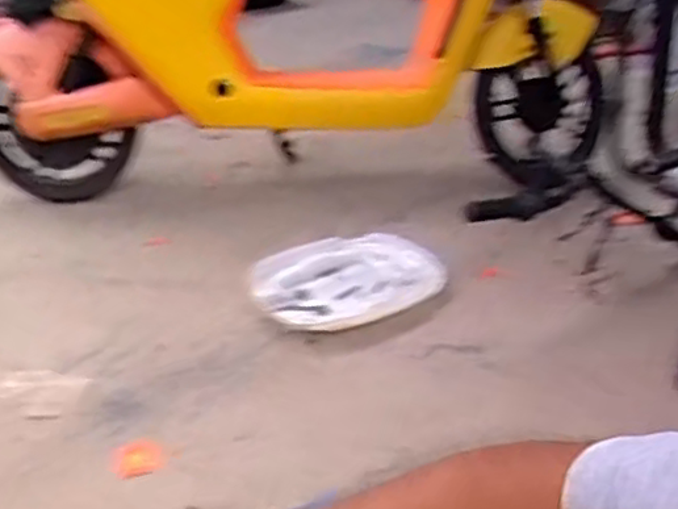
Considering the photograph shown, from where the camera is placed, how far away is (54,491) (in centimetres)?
111.7

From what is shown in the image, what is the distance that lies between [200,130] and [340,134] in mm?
316

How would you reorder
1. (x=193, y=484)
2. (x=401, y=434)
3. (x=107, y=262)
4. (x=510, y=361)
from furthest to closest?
(x=107, y=262) → (x=510, y=361) → (x=401, y=434) → (x=193, y=484)

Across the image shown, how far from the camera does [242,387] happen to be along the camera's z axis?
126.1 centimetres

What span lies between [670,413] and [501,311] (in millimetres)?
322

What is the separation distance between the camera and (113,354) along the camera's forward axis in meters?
1.388

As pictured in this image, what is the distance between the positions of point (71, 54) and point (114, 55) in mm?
88

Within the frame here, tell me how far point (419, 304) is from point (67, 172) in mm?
924

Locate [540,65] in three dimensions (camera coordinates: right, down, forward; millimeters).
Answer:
(474, -444, 1920)

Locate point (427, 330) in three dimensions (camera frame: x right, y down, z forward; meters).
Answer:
(0.153, 0.132, 1.400)

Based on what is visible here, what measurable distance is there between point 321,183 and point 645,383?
0.904m

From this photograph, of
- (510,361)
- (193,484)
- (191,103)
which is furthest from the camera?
(191,103)

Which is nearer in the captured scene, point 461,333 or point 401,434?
point 401,434

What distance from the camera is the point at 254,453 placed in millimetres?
1153

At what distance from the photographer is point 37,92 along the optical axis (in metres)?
1.719

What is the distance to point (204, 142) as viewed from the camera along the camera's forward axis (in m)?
1.850

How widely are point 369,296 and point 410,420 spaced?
311 millimetres

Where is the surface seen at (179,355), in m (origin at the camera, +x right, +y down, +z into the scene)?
(-0.274, 0.174, 1.397)

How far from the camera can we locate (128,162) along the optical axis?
1875 mm

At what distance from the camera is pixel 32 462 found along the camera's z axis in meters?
1.160

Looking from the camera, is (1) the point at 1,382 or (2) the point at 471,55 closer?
(1) the point at 1,382

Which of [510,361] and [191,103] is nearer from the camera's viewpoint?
[510,361]

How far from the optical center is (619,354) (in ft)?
4.422
